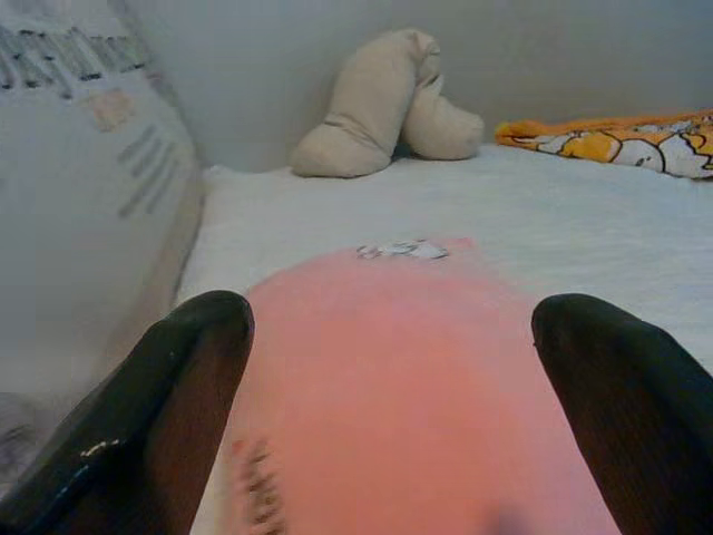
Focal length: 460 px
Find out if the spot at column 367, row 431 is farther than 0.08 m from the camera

Yes.

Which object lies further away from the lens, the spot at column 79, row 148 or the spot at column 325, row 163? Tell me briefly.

It would be the spot at column 325, row 163.

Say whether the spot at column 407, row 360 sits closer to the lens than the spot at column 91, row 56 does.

Yes.

